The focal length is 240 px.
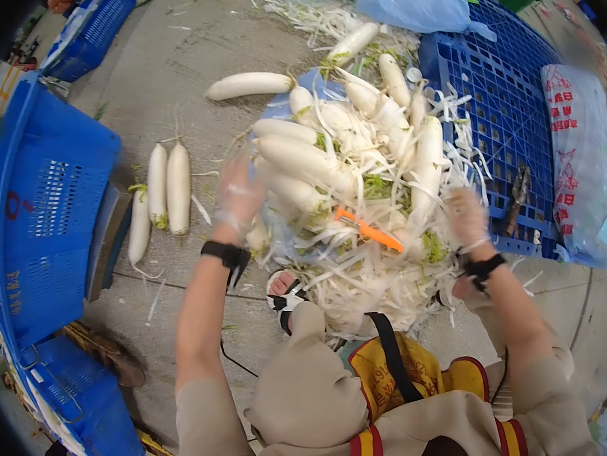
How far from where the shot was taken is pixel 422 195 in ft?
1.458

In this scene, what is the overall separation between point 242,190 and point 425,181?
35.4 centimetres

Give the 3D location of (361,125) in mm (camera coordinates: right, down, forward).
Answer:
(126, -229, 487)

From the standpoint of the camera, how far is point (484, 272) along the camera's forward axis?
1.085 ft

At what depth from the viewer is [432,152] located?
433mm

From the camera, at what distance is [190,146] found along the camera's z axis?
619 millimetres

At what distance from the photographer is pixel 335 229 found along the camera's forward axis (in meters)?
0.504

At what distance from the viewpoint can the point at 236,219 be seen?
0.358 metres

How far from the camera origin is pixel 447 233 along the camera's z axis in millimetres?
451

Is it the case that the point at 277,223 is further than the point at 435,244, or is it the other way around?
the point at 277,223

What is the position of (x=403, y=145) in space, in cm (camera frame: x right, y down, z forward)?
(22.0, -18.4, 47.7)

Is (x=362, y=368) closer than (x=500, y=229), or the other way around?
(x=362, y=368)

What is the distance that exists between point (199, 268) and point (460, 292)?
613mm

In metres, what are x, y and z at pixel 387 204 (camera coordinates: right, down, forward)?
(0.181, -0.052, 0.493)

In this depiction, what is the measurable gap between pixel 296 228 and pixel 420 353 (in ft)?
1.277

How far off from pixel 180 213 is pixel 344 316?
489 mm

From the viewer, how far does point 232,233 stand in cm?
34.9

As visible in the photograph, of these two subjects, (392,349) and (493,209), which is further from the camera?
(493,209)

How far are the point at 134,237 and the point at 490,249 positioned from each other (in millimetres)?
852

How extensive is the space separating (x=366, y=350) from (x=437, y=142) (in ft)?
1.506

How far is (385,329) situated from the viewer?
42.0cm
